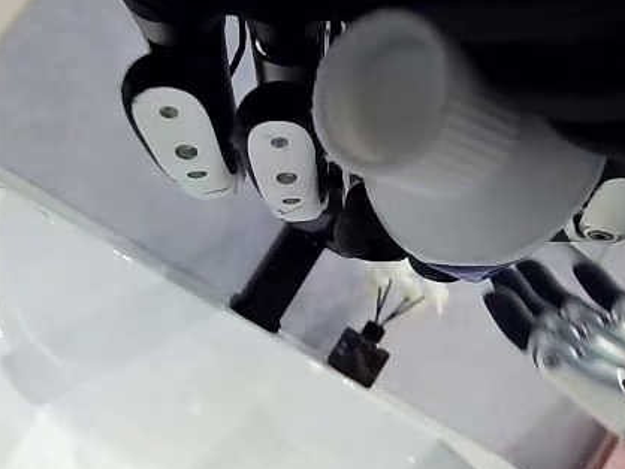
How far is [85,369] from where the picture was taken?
0.333 m

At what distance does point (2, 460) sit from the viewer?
0.867 feet

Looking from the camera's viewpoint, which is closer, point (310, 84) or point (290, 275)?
point (310, 84)

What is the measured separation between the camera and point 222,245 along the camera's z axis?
18.69 inches

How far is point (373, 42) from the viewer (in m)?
0.060

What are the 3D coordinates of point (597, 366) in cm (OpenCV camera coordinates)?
(9.2, 4.4, 13.5)

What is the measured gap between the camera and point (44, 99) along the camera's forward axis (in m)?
0.431

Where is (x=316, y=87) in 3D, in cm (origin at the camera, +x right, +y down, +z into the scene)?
(0.1, -2.2, 6.8)

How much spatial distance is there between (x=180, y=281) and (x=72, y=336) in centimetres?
7.6

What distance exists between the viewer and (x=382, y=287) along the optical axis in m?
0.478

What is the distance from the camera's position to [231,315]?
375 millimetres

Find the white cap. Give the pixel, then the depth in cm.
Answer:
[452, 139], 5.9 cm

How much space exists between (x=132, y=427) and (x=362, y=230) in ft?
0.911

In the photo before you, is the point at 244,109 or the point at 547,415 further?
the point at 547,415

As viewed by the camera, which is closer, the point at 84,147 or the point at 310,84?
the point at 310,84

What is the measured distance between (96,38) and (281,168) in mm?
408

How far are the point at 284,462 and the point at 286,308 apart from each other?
139mm

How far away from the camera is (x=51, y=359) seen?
1.077ft
